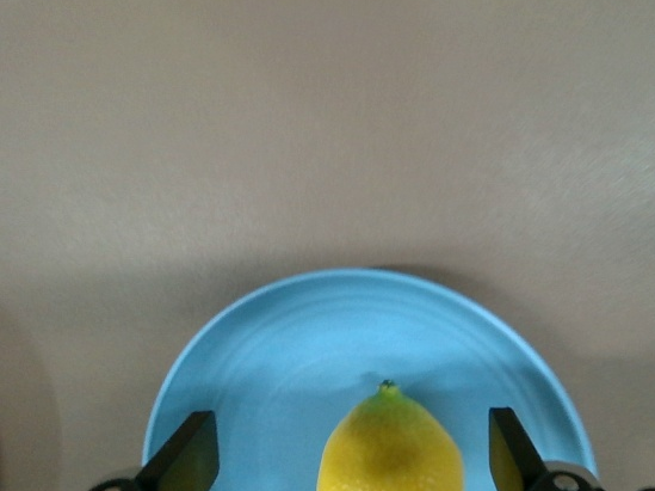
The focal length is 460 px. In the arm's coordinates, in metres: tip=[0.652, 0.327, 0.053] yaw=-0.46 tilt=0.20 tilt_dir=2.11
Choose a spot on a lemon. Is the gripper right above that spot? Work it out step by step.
Lemon: pixel (390, 474)
Going straight down, the gripper lands at: (373, 383)
Gap right in the image ≈ 0.012 m
Gap up in the image ≈ -0.021 m
Image right, in the arm's axes = (cos(yaw), sin(yaw)) = (cos(-0.46), sin(-0.46)) = (0.896, -0.444)
Image up, in the arm's axes = (-sin(yaw), cos(yaw)) = (0.444, 0.896)
Move = gap right × image right + gap up × image up = 0.012 × (0.896, -0.444) + (-0.021) × (0.444, 0.896) = (0.001, -0.024) m
Target = tip + move = (0.652, 0.327) + (0.001, -0.024) = (0.653, 0.303) m
Distance to move = √(0.001² + (-0.024)²) = 0.024 m
Lined up (within 0.02 m)? 0.024 ≥ 0.02, so no
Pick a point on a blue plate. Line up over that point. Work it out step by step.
Blue plate: pixel (295, 353)
Going straight down, the gripper lands at: (373, 383)
Gap right in the image ≈ -0.038 m
Gap up in the image ≈ 0.010 m
Image right, in the arm's axes = (cos(yaw), sin(yaw)) = (cos(-0.46), sin(-0.46)) = (0.896, -0.444)
Image up, in the arm's axes = (-sin(yaw), cos(yaw)) = (0.444, 0.896)
Move = gap right × image right + gap up × image up = -0.038 × (0.896, -0.444) + 0.010 × (0.444, 0.896) = (-0.030, 0.026) m
Target = tip + move = (0.652, 0.327) + (-0.030, 0.026) = (0.622, 0.353) m
Distance to move = √((-0.030)² + 0.026²) = 0.040 m
Lined up before moving (within 0.02 m)? 0.040 ≥ 0.02, so no
